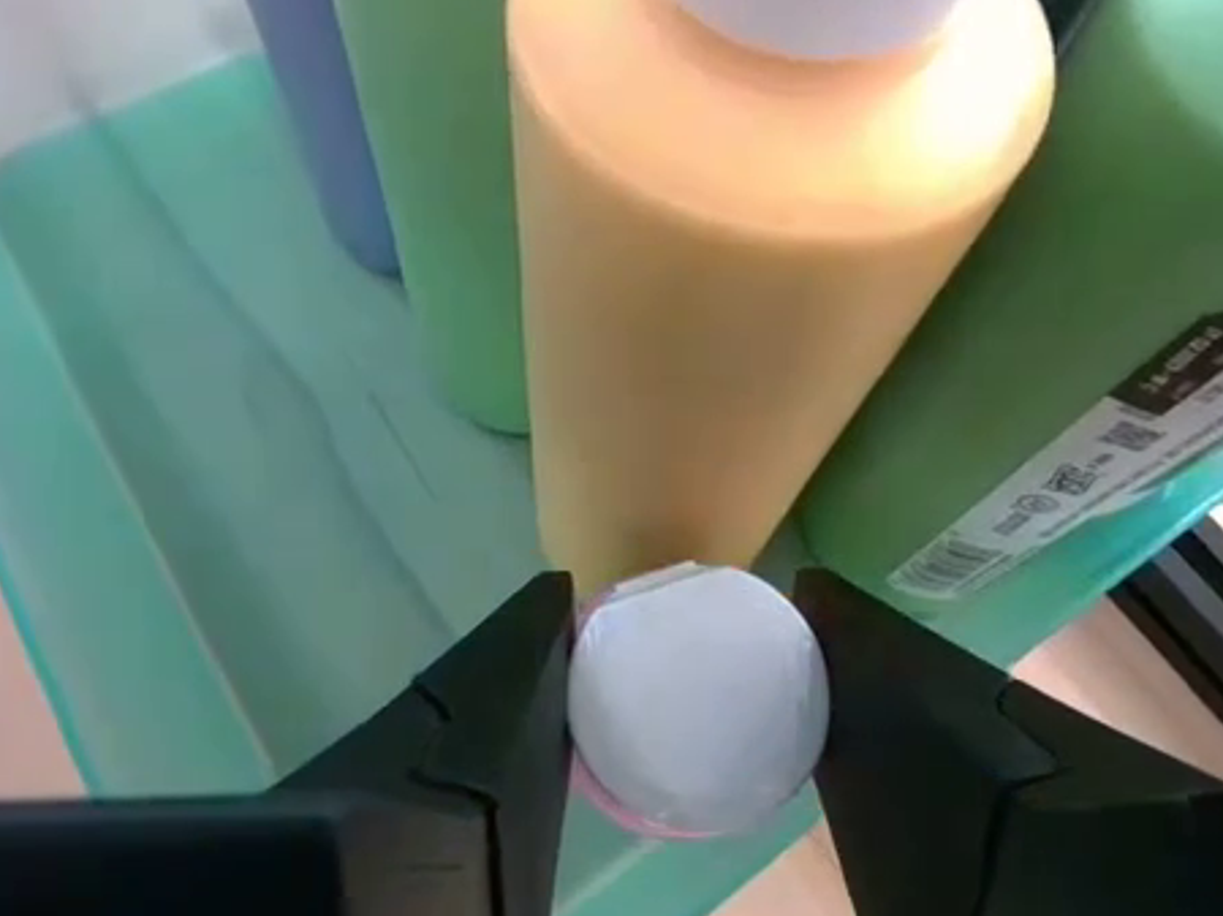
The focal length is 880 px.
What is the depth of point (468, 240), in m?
0.14
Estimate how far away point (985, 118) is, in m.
0.07
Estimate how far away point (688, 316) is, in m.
0.08
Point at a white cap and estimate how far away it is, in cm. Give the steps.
Pixel: (890, 25)
Endpoints: (702, 21), (941, 21)
Size in pixels = 941 - 702 = 239 px
Actual size: about 1.8 cm
Depth = focal length * actual size / size in pixels = 880 * 1.8 / 239 = 6.6 cm
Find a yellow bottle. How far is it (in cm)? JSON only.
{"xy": [775, 131], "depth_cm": 6.9}
